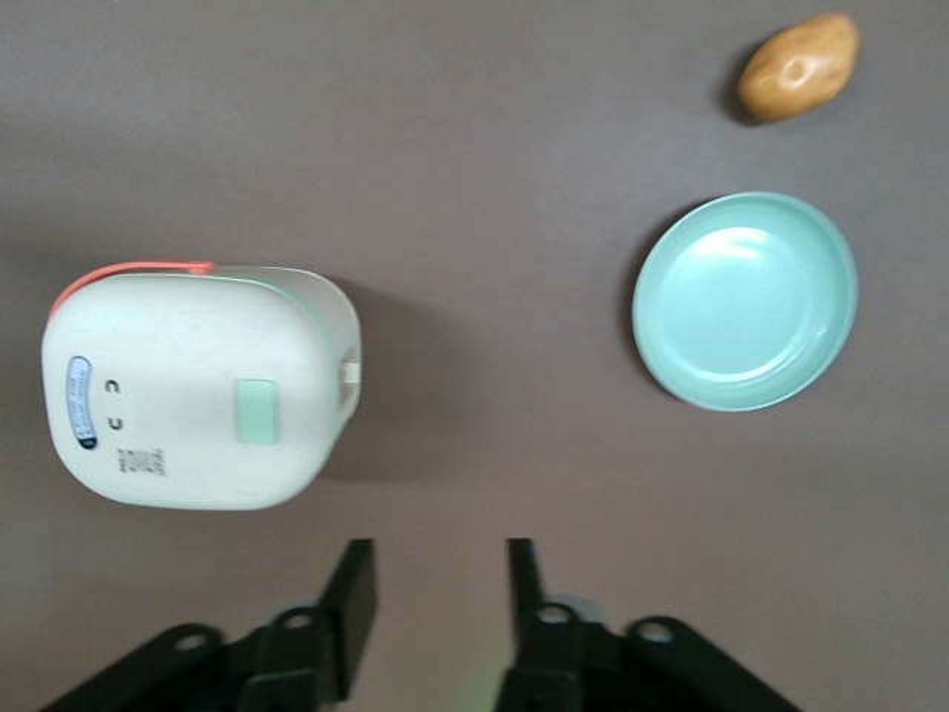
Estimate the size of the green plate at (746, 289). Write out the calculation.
True span ~ 20.3 cm
Edge pixels: (662, 384), (828, 218)
Span in the image = sqrt((828 - 662)**2 + (384 - 218)**2) = 235 px
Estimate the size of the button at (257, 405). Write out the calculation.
True span ~ 4.3 cm
Edge pixels: (257, 380), (257, 444)
Span in the image = 444 - 380 = 64 px
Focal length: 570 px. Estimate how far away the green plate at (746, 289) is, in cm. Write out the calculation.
Depth = focal length * true span / span in the image = 570 * 20.3 / 235 = 49.2 cm
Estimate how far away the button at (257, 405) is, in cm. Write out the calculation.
Depth = focal length * true span / span in the image = 570 * 4.3 / 64 = 38.3 cm
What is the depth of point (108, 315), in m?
0.354
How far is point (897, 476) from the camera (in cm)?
57.1
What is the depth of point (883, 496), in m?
0.575
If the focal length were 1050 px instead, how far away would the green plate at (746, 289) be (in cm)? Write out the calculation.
Depth = focal length * true span / span in the image = 1050 * 20.3 / 235 = 90.7 cm
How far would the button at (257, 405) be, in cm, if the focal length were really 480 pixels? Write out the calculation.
Depth = focal length * true span / span in the image = 480 * 4.3 / 64 = 32.2 cm
